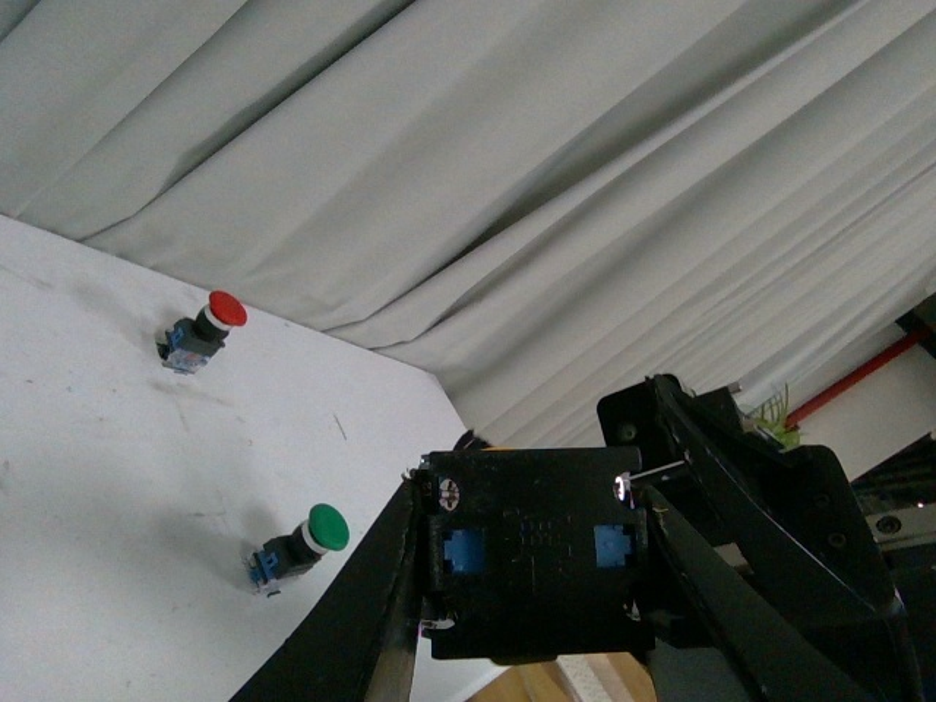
Width of the cap at (326, 522) please. (in inches) 1.5 inches.
Checking: how far is the cap at (326, 522) from my camera right now? (in inches) 17.2 inches.
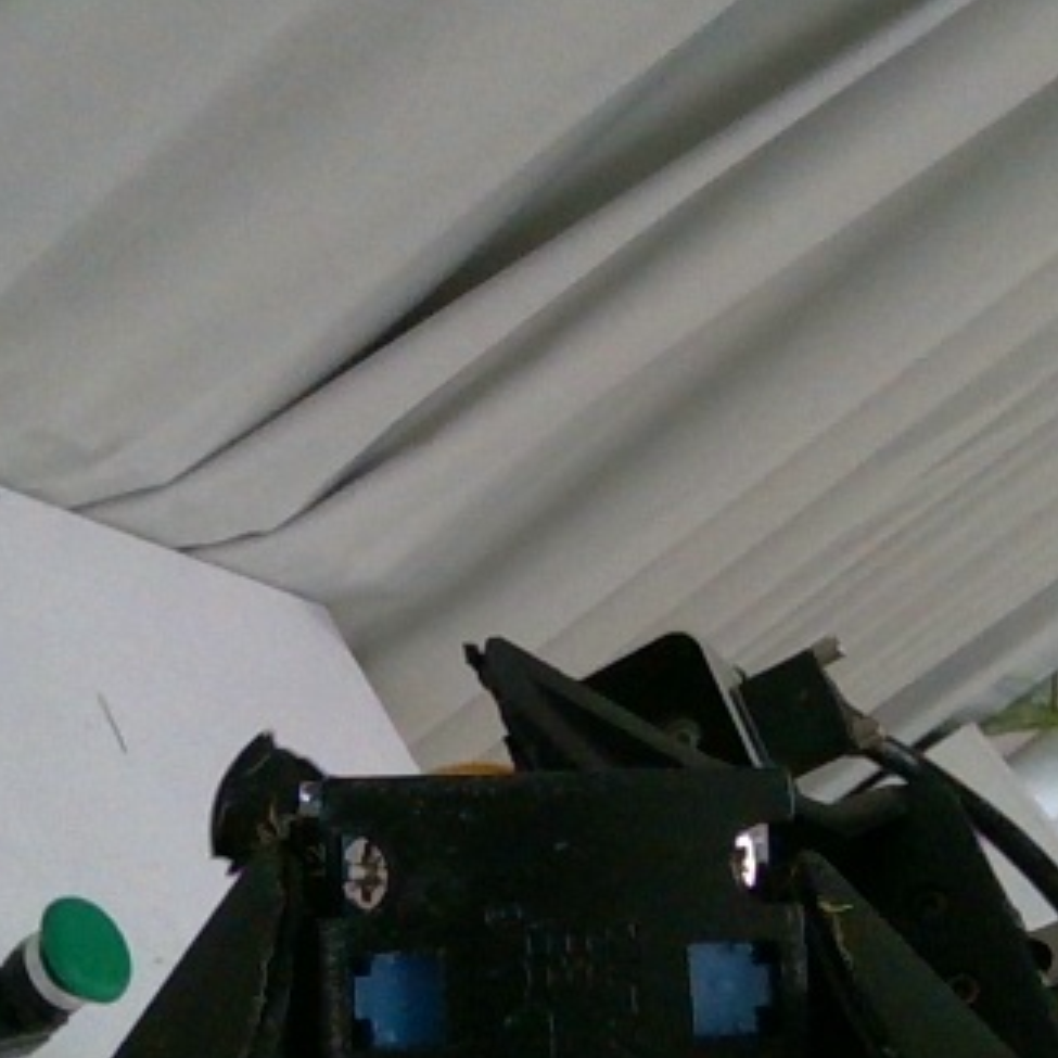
Checking: how far is the cap at (86, 952) from my camera right now? (in inches) 16.9 inches.
